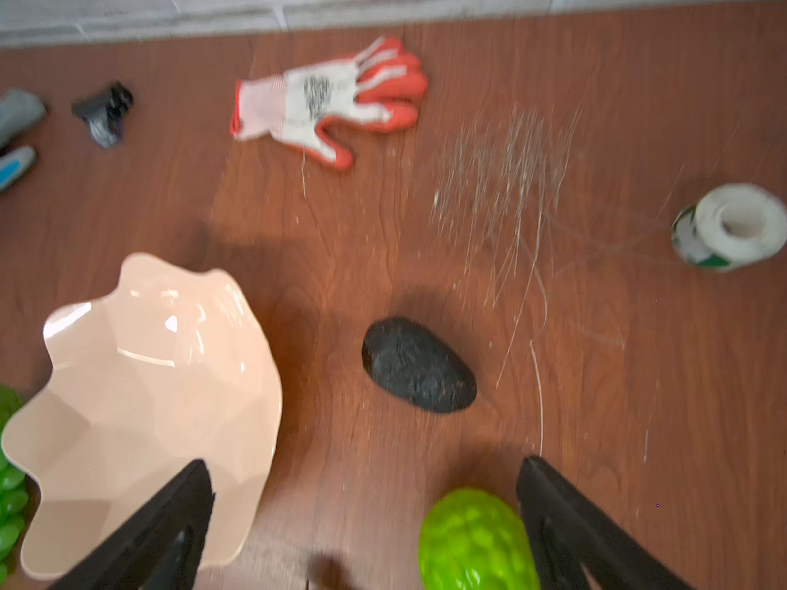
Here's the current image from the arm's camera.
Lateral offset, tool tip to the pale peach fruit bowl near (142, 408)?
22.7 cm left
How far must the jaws travel forward to reach the level of the bright green round fruit?
approx. 5.2 cm
need to line the fingers up with the bright green round fruit, which way, left or right?
right
So is the dark avocado closer to the fingertips, or the tape roll?
the dark avocado
Determine if the end effector, advanced 30 cm along its pointing direction, would still be short of the pale peach fruit bowl.
no
